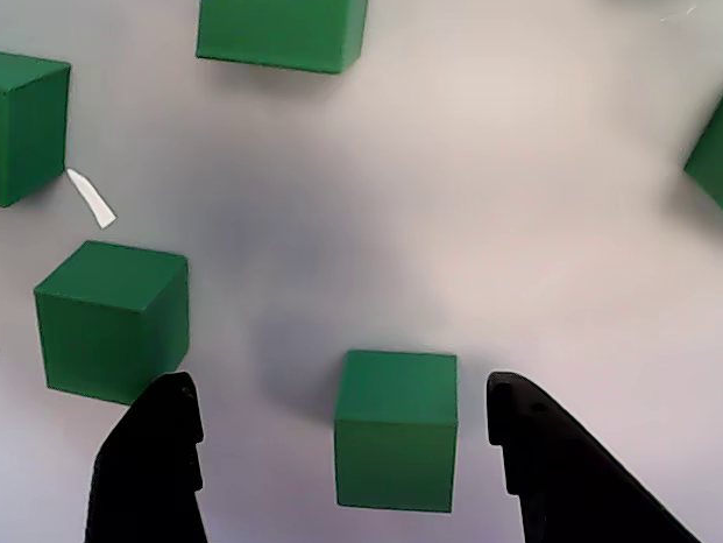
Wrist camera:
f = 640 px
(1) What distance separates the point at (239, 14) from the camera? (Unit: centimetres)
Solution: About 8.0 cm.
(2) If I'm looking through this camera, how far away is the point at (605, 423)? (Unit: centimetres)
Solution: About 12.5 cm.
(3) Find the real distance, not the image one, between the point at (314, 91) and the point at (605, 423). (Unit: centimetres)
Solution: About 8.9 cm.
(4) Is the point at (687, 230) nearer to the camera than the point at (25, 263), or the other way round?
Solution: The point at (687, 230).
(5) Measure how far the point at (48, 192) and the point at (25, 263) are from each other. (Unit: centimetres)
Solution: About 2.1 cm.
